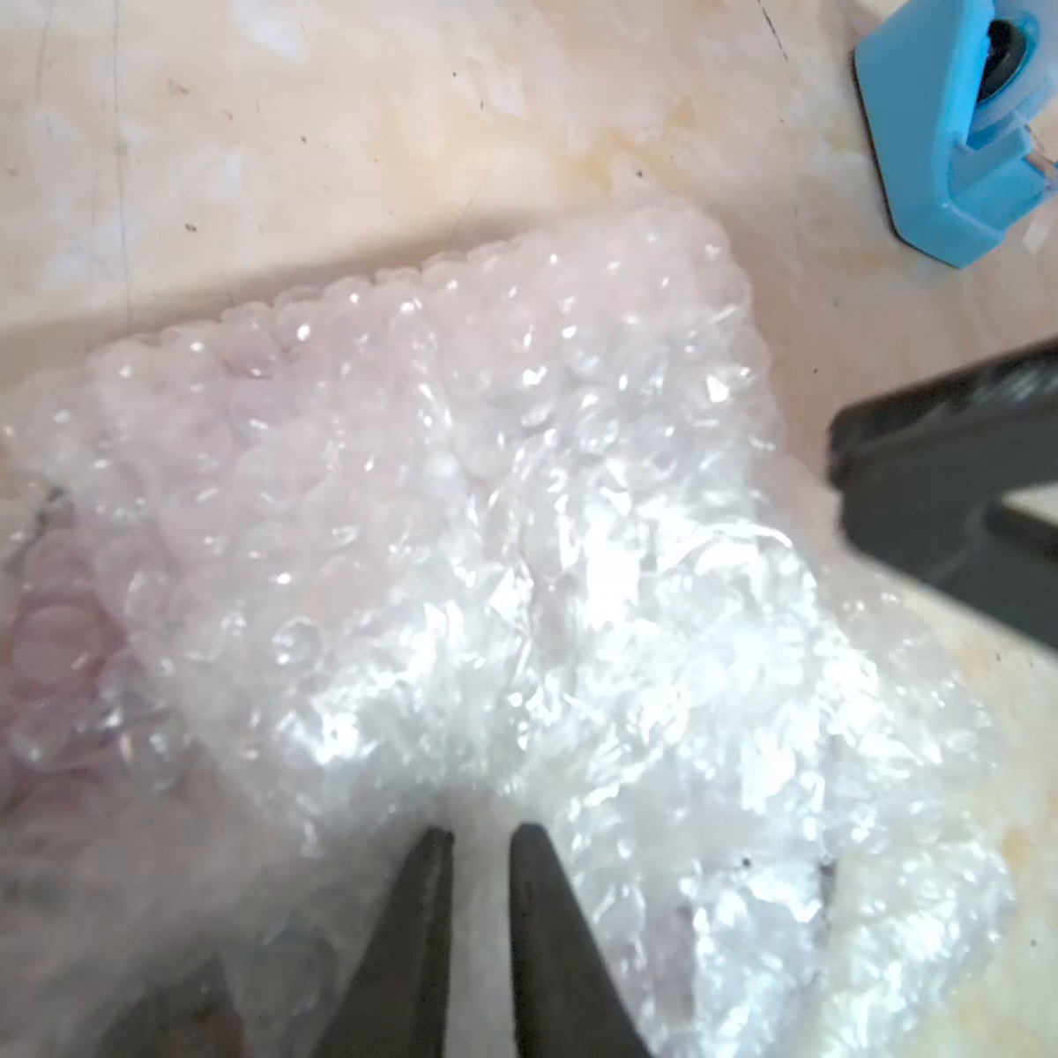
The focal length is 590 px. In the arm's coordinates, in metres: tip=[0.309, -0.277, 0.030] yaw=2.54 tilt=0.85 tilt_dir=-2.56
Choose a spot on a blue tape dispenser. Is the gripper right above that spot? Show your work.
Blue tape dispenser: at (956, 129)
Spot straight below the gripper: (469, 858)
Offset right in the image ≈ 0.201 m
Offset up in the image ≈ 0.223 m
Image right, in the arm's axes = (cos(yaw), sin(yaw)) = (cos(2.54), sin(2.54)) = (-0.824, 0.566)
Image up, in the arm's axes = (-sin(yaw), cos(yaw)) = (-0.566, -0.824)
Move = offset right * image right + offset up * image up = 0.201 * (-0.824, 0.566) + 0.223 * (-0.566, -0.824) = (-0.292, -0.070) m
New position = tip + move = (0.309, -0.277) + (-0.292, -0.070) = (0.017, -0.347) m
Distance to move = sqrt((-0.292)^2 + (-0.070)^2) = 0.300 m
Lined up (within 0.02 m)? 0.300 >= 0.02, so no
